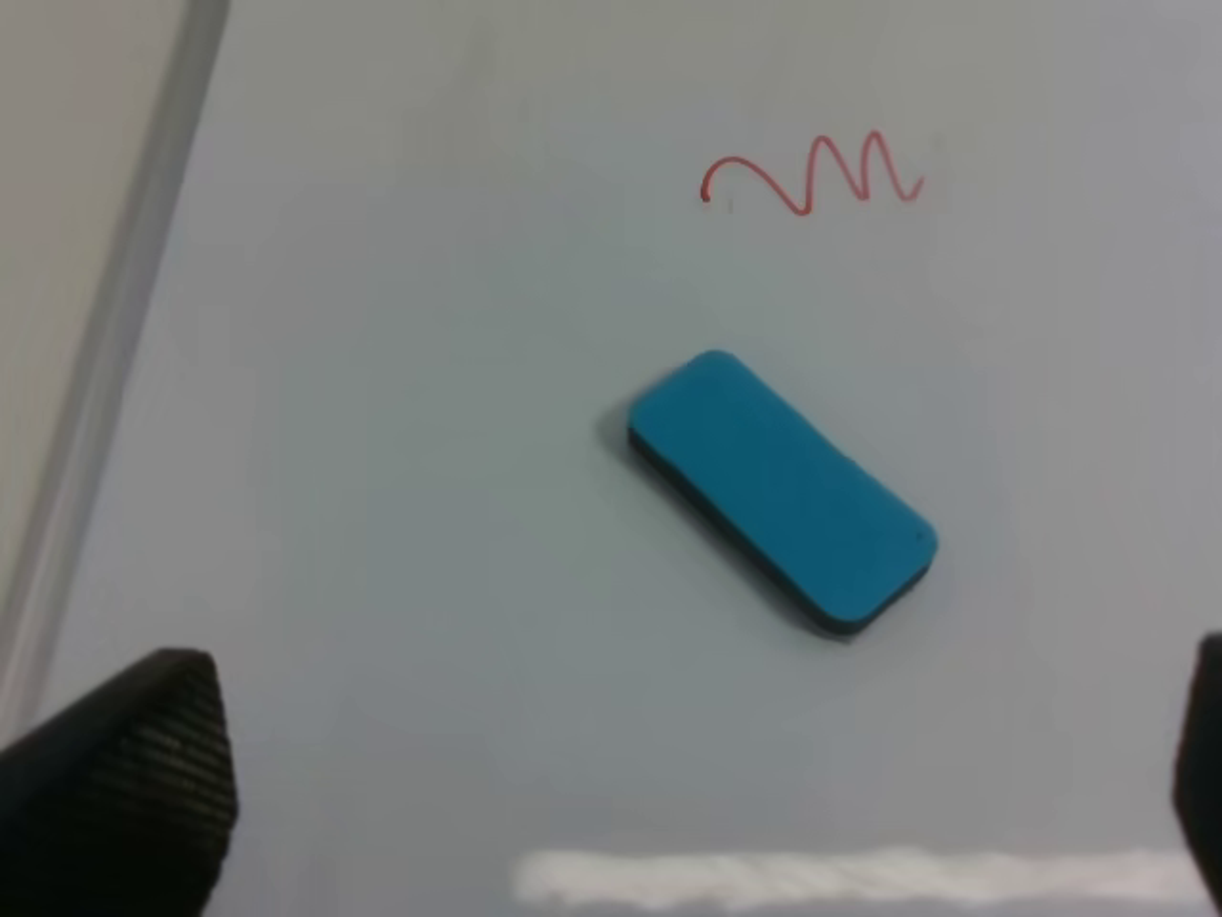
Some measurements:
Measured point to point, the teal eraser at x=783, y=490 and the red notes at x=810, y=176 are one hundred fifty-nine millimetres apart.
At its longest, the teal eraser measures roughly one hundred ten millimetres.
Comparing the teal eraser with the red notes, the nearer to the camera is the teal eraser.
